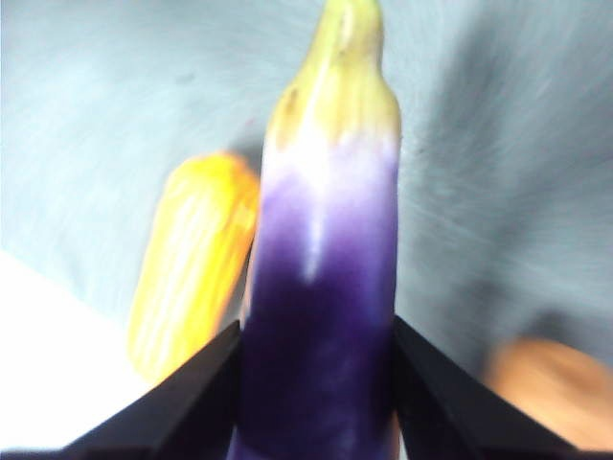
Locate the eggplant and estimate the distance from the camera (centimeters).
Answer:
[321, 288], 8.6 centimeters

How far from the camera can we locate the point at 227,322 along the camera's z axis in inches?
9.31

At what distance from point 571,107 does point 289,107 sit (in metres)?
0.144

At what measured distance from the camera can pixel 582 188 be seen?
0.610ft

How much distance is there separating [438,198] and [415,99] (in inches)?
1.86

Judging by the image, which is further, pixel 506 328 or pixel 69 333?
pixel 69 333

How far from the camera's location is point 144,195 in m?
0.243

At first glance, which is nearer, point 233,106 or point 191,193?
point 191,193

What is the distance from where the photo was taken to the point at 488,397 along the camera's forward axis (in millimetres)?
79

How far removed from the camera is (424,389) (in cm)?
8.3

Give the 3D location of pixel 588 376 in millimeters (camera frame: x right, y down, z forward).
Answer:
(103, 55, 162)

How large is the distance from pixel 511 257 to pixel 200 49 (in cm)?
18.4

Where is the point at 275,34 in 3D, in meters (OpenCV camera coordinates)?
(-0.019, -0.095, 0.212)

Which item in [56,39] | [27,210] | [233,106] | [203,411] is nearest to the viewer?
[203,411]

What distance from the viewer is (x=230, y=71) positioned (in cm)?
22.1

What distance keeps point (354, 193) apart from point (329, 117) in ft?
0.057

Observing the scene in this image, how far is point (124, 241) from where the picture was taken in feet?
0.821

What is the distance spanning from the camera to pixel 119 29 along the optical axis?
0.234 metres
